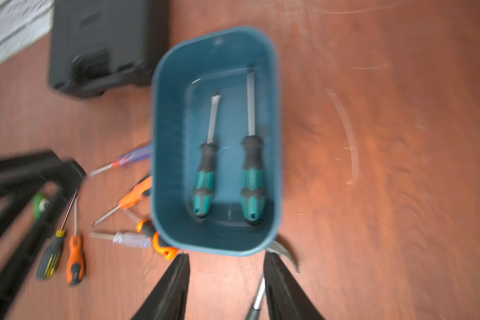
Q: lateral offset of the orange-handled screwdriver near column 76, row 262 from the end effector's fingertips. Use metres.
Left: 0.294 m.
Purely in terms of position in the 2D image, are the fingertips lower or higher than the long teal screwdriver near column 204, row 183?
Lower.
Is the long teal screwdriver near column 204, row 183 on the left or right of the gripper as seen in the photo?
Left.
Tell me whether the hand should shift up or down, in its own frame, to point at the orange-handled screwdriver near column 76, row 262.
Down.
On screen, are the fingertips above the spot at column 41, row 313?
Yes.
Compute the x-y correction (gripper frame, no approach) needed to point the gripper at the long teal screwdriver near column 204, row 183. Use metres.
Left: 0.037 m, then down: 0.051 m.
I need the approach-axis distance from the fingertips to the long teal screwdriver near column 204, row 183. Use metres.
Approximately 0.153 m.
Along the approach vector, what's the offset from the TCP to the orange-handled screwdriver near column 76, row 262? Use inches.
Approximately 6.5 in.
